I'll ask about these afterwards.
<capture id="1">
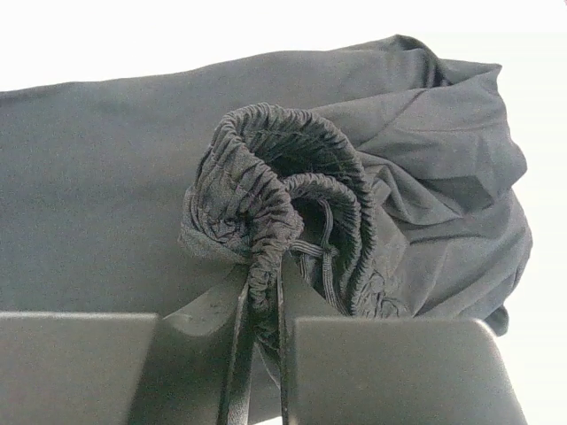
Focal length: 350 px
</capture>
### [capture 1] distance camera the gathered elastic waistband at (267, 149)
Around 12.9 centimeters.

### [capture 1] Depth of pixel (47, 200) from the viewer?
19.6 centimeters from the camera.

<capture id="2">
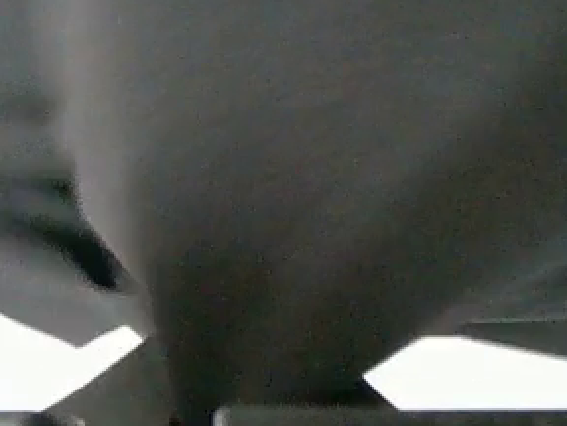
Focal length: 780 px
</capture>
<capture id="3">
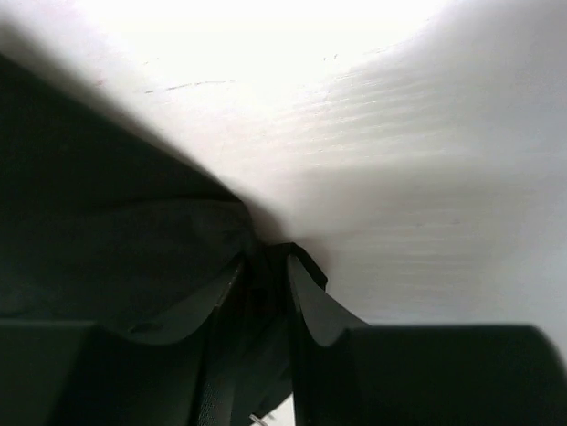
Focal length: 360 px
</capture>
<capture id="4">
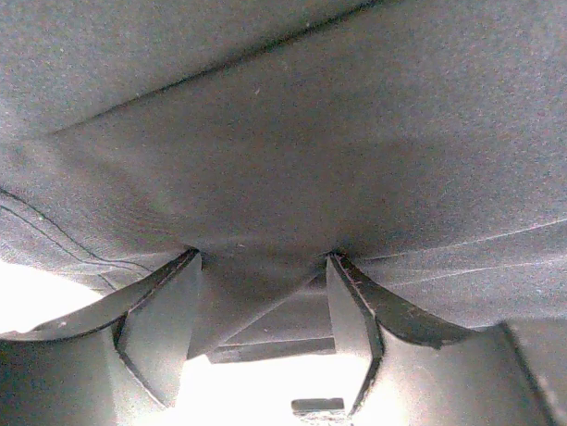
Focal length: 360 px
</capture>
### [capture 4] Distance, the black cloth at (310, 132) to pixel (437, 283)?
That's roughly 9.6 centimeters.

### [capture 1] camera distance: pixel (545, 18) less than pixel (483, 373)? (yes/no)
no

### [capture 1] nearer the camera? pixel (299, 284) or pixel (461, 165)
The closer one is pixel (299, 284).

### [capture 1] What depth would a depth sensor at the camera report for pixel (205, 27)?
About 22.8 centimeters.

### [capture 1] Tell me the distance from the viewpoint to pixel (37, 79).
Depth: 19.4 centimeters.

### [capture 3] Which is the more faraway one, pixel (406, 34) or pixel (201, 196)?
Pixel (201, 196) lies farther out.

